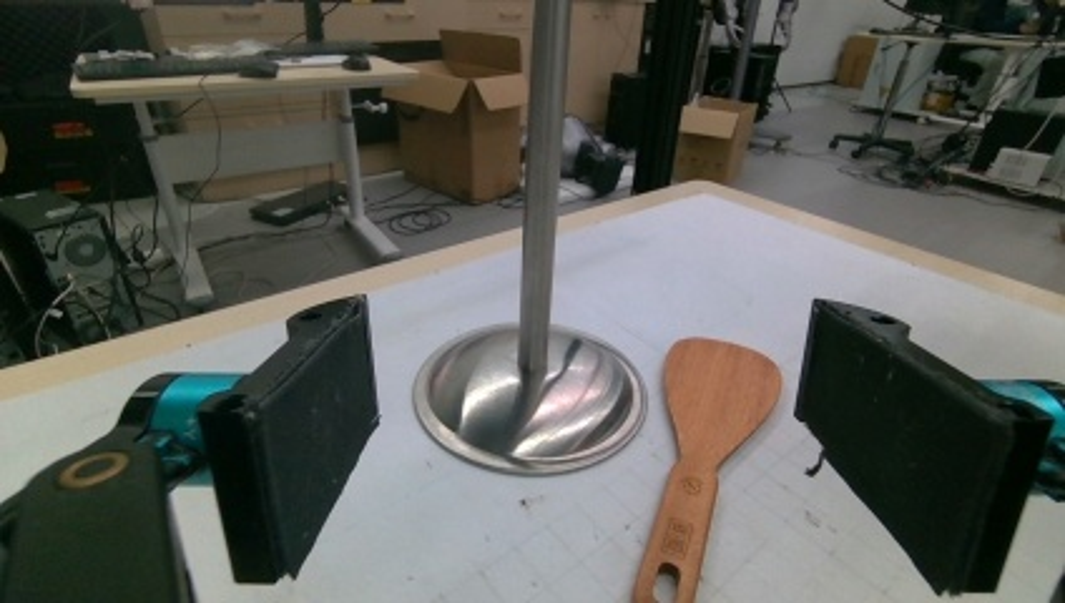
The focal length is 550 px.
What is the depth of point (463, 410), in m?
0.33
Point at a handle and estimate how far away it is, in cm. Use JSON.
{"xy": [679, 538], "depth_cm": 25.0}
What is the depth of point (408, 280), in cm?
49.8
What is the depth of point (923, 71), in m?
3.55
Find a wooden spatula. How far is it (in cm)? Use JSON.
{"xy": [722, 380], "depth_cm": 35.4}
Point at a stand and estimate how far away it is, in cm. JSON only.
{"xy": [870, 141], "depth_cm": 305.3}
